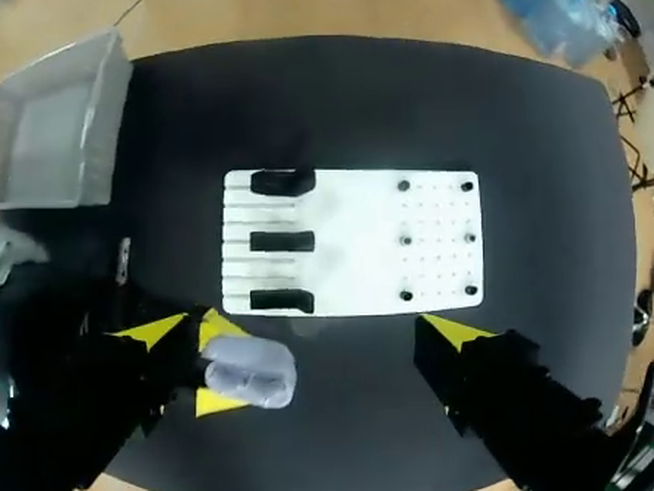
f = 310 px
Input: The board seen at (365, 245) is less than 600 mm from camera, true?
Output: yes
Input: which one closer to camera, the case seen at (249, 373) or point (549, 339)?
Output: the case seen at (249, 373)
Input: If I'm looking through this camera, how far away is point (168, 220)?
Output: about 33.1 cm
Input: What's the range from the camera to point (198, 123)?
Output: about 33.6 cm
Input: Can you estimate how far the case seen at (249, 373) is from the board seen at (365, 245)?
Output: about 20.7 cm
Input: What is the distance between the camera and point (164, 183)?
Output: about 33.3 cm
